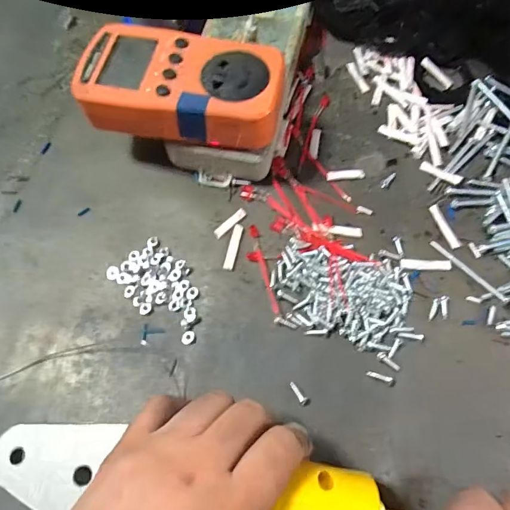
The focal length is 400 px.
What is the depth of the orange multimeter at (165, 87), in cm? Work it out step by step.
Edge pixels: (74, 71), (281, 101)
Actual span ≈ 13.8 cm
Span in the image = √((281 - 74)² + (101 - 71)²) = 209 px
Depth = focal length × actual span / span in the image = 400 × 13.8 / 209 = 26.4 cm
